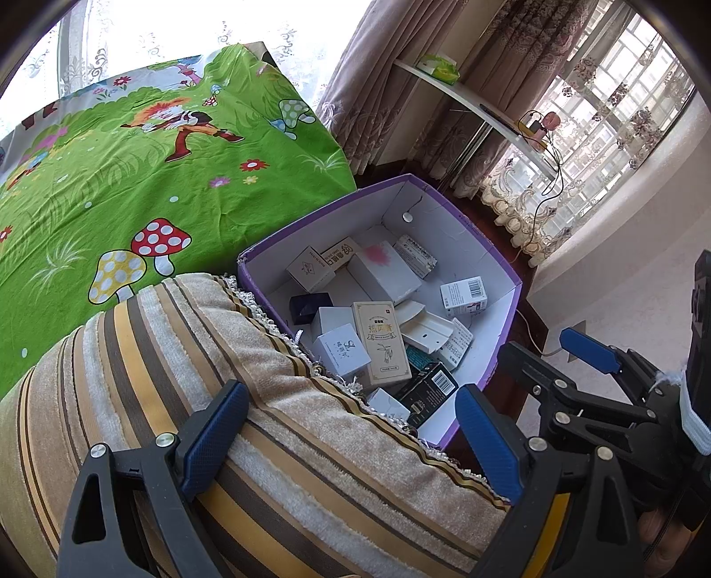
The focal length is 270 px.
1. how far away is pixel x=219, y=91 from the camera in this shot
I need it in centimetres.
32.9 cm
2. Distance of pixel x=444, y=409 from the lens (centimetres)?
27.0 cm
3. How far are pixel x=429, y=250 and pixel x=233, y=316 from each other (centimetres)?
36.8 cm
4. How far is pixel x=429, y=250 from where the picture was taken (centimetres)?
43.8 cm
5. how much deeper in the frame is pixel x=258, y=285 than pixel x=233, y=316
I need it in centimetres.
13.9 cm
